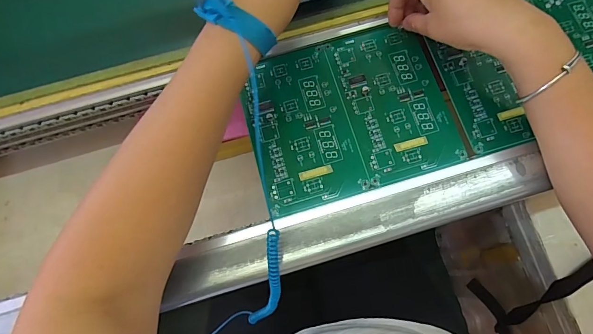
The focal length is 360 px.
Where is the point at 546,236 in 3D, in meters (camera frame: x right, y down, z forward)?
(0.369, 0.102, 0.506)

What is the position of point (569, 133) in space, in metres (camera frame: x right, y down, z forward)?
(0.223, -0.027, 0.275)

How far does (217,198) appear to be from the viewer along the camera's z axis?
46.4 cm

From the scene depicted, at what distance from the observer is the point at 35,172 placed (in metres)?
0.52

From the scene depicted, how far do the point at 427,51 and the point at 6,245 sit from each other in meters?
0.56

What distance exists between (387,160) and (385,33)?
0.15 metres

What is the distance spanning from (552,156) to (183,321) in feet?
1.64

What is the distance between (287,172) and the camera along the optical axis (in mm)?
360

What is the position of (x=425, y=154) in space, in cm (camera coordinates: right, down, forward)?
(13.0, -1.3, 35.0)

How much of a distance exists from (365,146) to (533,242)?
364mm

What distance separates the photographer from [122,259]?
25.8 cm

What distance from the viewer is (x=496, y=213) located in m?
0.62

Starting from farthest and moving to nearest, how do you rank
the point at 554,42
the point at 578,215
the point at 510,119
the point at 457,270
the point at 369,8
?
the point at 457,270
the point at 369,8
the point at 510,119
the point at 578,215
the point at 554,42

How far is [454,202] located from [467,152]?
2.30 inches

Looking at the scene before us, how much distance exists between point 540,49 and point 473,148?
11.1 cm

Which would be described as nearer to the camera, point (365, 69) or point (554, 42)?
point (554, 42)

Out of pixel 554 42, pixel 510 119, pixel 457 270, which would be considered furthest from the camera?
pixel 457 270

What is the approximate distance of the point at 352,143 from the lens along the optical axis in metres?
0.36

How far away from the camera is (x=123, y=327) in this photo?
24.9cm

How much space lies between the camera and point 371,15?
39.0 centimetres

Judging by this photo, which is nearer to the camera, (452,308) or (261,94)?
(261,94)

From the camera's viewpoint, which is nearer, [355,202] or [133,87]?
[355,202]

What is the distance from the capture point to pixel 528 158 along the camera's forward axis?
12.84 inches
